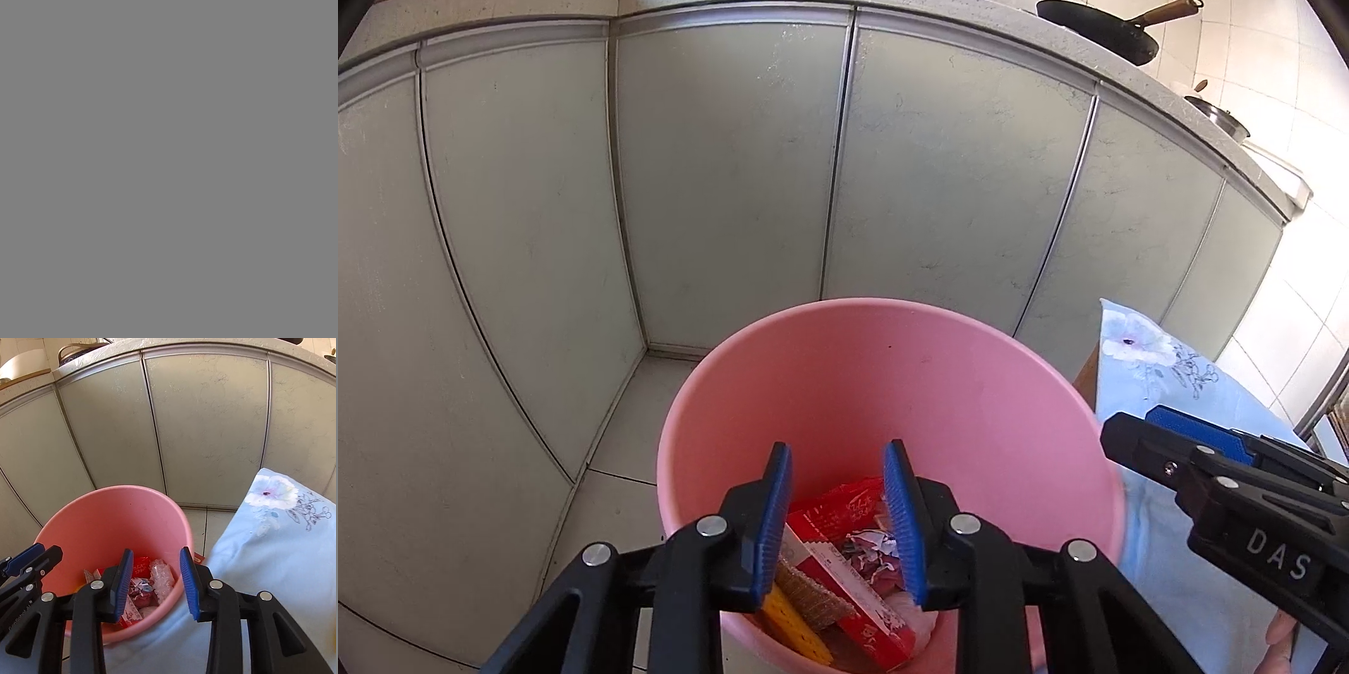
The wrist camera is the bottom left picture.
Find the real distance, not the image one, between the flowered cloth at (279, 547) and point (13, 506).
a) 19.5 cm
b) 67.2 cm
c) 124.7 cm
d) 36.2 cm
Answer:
b) 67.2 cm
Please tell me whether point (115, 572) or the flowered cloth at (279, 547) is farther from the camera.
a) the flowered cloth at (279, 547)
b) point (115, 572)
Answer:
a) the flowered cloth at (279, 547)
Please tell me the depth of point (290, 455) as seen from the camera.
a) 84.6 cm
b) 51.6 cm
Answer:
b) 51.6 cm
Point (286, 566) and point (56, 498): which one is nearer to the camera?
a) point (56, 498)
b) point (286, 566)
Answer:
b) point (286, 566)
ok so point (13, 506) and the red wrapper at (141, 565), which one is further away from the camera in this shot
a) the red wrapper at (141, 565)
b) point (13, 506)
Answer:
b) point (13, 506)
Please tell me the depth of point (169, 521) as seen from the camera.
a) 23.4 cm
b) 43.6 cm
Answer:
a) 23.4 cm
